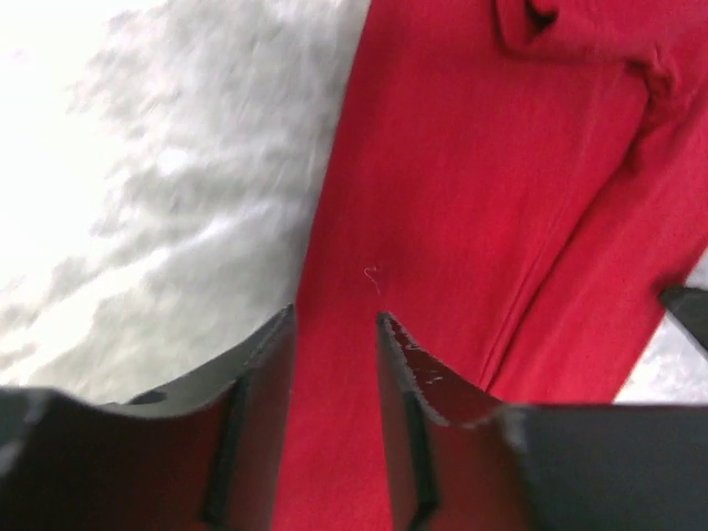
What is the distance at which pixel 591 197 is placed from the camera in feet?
0.660

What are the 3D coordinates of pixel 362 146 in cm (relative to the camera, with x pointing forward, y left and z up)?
(15.4, -0.4, 4.3)

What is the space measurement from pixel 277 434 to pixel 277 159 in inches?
3.47

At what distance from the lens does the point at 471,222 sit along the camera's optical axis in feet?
0.605

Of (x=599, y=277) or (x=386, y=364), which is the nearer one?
(x=386, y=364)

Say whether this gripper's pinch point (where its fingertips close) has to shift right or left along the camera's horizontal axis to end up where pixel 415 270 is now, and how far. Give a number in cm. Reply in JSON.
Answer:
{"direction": "right", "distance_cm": 3.3}

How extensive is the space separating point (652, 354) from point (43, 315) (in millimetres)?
355

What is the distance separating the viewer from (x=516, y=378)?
241 millimetres

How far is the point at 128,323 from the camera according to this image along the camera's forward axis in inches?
6.13

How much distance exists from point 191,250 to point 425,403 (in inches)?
4.30

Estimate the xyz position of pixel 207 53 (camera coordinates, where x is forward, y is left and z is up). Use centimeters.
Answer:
(12.7, 4.3, 6.4)

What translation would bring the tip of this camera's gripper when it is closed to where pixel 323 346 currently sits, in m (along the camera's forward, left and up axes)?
(0.040, 0.007, -0.017)

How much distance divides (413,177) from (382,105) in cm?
3.0

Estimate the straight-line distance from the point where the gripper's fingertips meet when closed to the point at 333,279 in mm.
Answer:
29

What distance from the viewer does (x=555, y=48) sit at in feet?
0.504

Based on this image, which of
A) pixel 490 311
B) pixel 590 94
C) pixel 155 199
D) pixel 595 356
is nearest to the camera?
pixel 155 199

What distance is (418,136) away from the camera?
15.9 cm

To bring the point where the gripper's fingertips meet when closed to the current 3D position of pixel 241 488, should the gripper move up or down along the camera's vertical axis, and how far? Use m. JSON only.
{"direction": "down", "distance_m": 0.024}

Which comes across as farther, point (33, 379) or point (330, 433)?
point (330, 433)

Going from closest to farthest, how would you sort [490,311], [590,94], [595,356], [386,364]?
[386,364]
[590,94]
[490,311]
[595,356]

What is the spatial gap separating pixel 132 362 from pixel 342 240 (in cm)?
9.2

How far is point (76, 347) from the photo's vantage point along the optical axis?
153mm

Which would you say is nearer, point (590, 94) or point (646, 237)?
point (590, 94)

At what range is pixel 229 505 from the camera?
7.4 cm

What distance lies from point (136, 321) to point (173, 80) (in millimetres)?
84

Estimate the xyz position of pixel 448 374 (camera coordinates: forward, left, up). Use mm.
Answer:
(91, -20, -22)

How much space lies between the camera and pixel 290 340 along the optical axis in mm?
136
